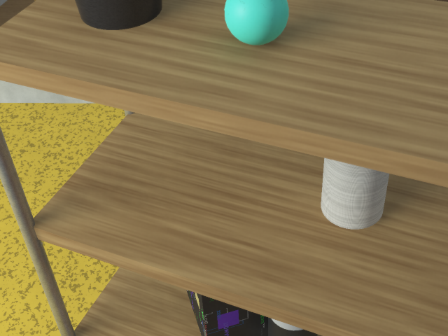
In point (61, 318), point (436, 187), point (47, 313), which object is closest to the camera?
point (436, 187)

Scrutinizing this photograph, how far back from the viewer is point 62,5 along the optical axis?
453 mm

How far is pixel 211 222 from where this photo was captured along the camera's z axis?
0.508m

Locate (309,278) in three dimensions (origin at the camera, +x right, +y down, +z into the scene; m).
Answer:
(0.063, 0.081, 0.461)

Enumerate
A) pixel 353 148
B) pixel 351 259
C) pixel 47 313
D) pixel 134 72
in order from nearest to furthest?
1. pixel 353 148
2. pixel 134 72
3. pixel 351 259
4. pixel 47 313

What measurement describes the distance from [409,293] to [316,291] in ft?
0.215

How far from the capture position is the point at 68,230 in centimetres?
50.9

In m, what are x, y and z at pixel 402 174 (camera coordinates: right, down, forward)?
(0.092, 0.003, 0.322)

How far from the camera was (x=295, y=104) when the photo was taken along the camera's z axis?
349 mm

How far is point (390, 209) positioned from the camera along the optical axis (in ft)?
1.669

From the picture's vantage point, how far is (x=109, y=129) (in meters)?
1.166

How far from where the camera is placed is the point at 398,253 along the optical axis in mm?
474

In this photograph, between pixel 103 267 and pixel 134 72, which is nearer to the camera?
pixel 134 72

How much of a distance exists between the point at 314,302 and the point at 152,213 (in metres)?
0.155

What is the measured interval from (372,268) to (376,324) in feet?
0.160

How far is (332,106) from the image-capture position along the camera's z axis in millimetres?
346

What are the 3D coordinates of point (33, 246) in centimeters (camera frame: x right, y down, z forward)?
(-15.9, 6.5, 52.4)

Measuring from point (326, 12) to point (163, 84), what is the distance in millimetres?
131

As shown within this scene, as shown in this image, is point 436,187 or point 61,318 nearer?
point 436,187

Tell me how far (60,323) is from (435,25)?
424 mm

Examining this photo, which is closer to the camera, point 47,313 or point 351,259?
point 351,259

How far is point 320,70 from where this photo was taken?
37.3cm

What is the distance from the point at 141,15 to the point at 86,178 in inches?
7.37
